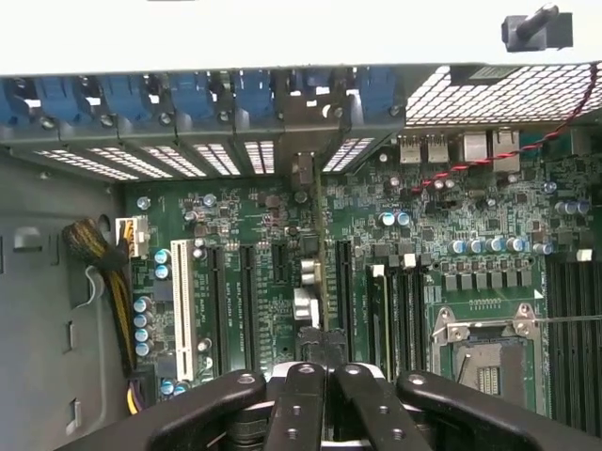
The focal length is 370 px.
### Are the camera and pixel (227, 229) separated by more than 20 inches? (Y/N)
N

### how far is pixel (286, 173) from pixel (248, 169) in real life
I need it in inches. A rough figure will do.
The distance is about 1 inch.

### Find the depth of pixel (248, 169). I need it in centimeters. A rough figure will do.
Depth: 21 centimeters.

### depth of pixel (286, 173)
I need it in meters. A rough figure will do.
Maybe 0.23 meters.

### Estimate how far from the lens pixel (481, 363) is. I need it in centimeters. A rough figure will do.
Maybe 24 centimeters.

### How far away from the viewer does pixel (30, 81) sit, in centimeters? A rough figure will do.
Maybe 12 centimeters.

